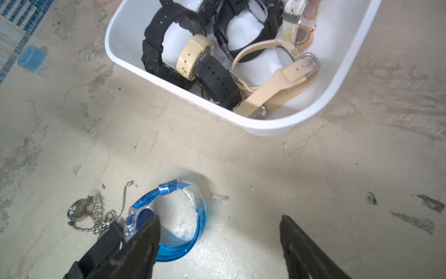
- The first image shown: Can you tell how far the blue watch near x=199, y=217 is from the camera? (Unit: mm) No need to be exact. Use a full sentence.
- The blue watch near x=199, y=217 is at a depth of 148 millimetres.
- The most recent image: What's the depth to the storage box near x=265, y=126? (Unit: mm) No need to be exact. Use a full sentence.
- Seen from the camera, the storage box near x=265, y=126 lies at a depth of 105 millimetres.
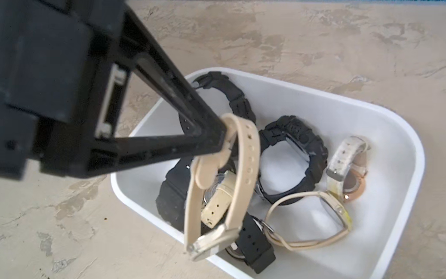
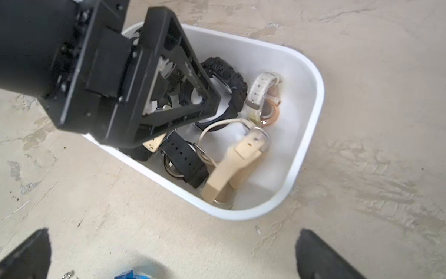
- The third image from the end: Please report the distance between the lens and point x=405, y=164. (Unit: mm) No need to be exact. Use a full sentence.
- The range from the camera to point x=405, y=164 is 132 millimetres.
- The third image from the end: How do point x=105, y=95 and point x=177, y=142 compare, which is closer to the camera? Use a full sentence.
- In the depth comparison of point x=105, y=95 and point x=177, y=142, the closer one is point x=177, y=142.
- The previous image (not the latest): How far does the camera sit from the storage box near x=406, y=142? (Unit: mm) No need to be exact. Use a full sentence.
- The storage box near x=406, y=142 sits 216 millimetres from the camera.
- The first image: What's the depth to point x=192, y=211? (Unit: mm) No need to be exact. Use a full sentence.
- Relative to the camera, point x=192, y=211 sits at a depth of 173 millimetres.
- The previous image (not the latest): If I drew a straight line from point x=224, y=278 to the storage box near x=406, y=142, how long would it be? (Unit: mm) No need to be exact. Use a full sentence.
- As the crow flies, point x=224, y=278 to the storage box near x=406, y=142 is 183 millimetres.
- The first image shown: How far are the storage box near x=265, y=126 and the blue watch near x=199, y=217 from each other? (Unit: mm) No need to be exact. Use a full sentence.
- The blue watch near x=199, y=217 lies at a distance from the storage box near x=265, y=126 of about 102 millimetres.
